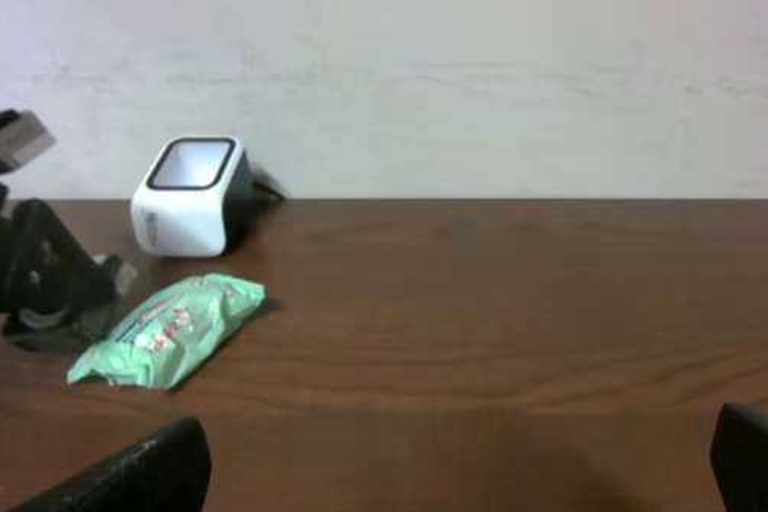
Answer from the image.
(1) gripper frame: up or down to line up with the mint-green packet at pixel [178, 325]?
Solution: Down.
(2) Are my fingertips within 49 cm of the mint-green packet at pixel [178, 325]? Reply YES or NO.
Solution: YES.
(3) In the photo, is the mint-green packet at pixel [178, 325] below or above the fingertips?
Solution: Above.
